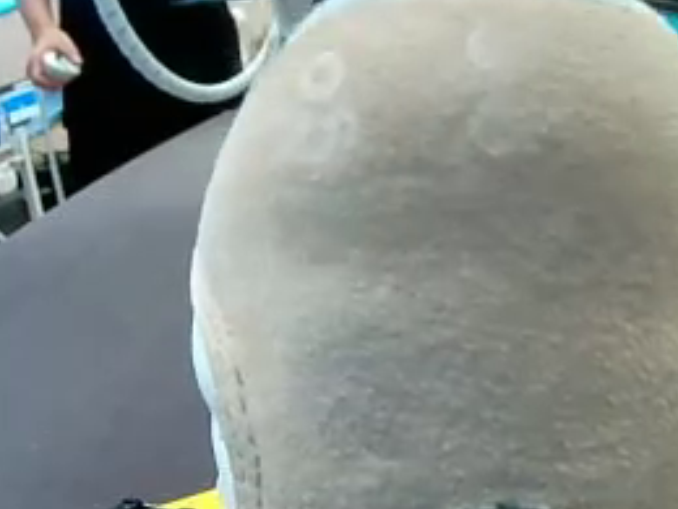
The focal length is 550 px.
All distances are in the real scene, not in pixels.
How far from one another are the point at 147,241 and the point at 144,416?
0.20 m

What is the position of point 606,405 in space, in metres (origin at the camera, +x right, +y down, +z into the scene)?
(0.025, 0.014, 0.046)

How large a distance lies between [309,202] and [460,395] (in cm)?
2.2

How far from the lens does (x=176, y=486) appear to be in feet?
0.51

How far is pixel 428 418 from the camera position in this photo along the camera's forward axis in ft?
0.16

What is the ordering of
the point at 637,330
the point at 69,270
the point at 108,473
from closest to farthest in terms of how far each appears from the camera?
the point at 637,330 → the point at 108,473 → the point at 69,270

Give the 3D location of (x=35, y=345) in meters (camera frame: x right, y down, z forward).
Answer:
(-0.162, 0.043, 0.254)

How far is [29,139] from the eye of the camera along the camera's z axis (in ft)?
8.08

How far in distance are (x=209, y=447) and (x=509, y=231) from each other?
0.15 metres

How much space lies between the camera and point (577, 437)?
46 mm

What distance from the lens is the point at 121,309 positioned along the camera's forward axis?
0.907 ft

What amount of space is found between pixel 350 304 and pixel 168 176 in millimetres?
531

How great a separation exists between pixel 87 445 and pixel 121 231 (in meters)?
0.25

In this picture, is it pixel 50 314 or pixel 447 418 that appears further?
pixel 50 314

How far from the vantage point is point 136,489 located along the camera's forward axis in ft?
0.51

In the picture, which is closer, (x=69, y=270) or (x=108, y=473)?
(x=108, y=473)

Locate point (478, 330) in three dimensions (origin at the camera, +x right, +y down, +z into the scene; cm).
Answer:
(1.2, 0.7, 4.7)

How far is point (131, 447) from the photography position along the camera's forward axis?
175 millimetres

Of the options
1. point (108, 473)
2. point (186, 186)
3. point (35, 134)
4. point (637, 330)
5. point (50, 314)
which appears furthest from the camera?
point (35, 134)

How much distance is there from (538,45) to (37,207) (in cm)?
230.9

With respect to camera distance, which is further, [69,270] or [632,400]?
[69,270]

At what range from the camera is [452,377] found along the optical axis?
48mm

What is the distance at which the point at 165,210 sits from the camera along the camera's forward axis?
1.411 feet
